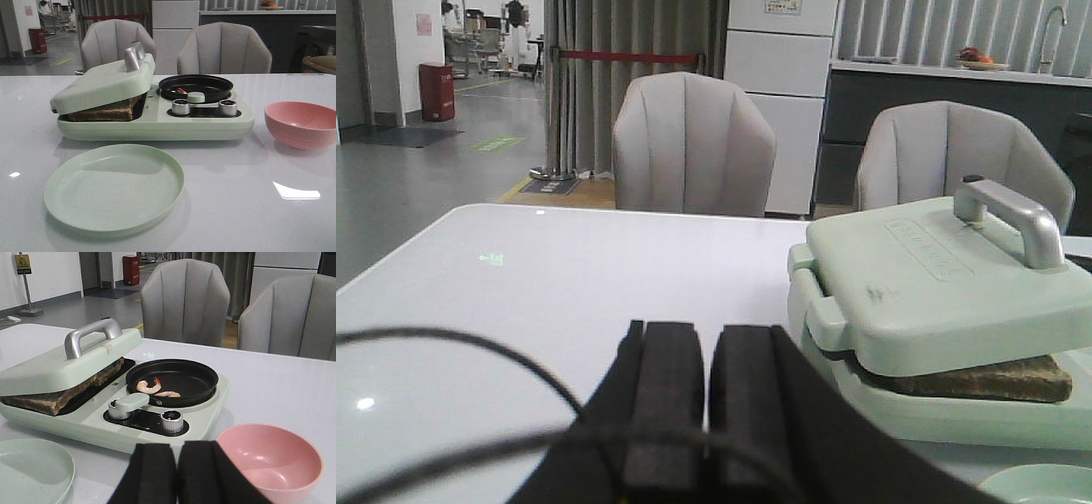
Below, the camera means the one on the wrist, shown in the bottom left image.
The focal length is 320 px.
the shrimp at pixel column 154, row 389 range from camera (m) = 0.558
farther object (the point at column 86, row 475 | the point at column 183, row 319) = point at column 183, row 319
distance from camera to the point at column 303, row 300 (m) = 1.257
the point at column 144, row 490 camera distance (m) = 0.084
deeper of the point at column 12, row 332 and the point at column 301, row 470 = point at column 12, row 332
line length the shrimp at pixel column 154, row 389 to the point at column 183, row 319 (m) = 1.342
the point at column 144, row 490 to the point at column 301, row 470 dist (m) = 0.382
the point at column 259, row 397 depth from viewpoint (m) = 0.662
